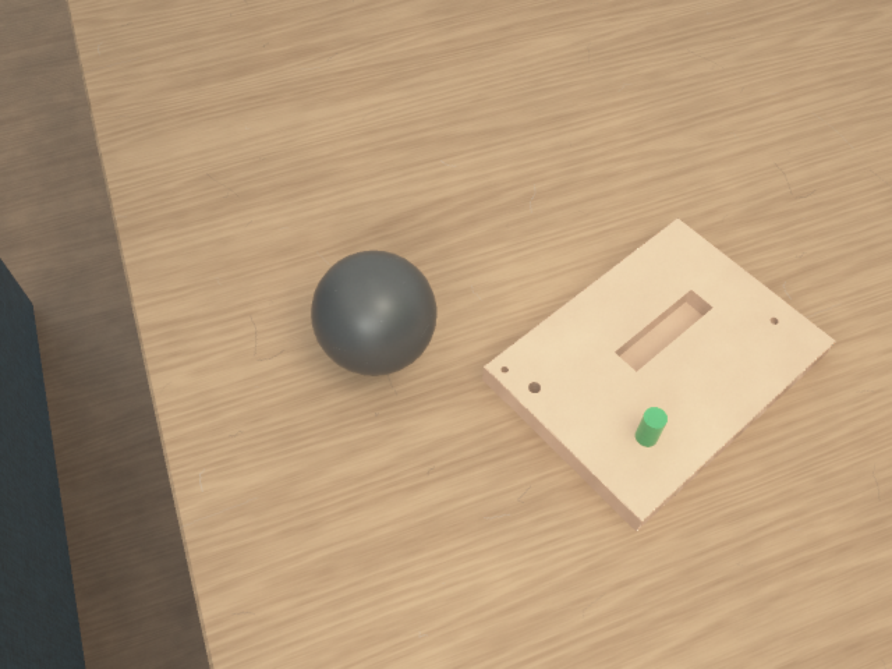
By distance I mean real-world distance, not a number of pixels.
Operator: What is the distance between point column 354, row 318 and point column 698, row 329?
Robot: 0.192 metres
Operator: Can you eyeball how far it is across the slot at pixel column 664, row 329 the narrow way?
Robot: 0.016 metres
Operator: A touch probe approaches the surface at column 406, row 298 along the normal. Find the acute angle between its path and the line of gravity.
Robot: 37°
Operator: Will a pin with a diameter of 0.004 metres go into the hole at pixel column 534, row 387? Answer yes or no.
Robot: yes
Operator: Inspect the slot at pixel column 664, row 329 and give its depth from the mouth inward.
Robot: 0.013 metres
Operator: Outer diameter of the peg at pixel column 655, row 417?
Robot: 0.012 metres
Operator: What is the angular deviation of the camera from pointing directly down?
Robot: 32°
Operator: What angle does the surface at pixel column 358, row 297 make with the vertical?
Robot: 68°
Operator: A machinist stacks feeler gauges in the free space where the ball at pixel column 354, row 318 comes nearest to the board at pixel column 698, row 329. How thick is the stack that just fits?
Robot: 0.032 metres
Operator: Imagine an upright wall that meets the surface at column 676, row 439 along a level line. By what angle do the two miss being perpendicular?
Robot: 0°
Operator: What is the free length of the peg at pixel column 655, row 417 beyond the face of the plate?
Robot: 0.022 metres
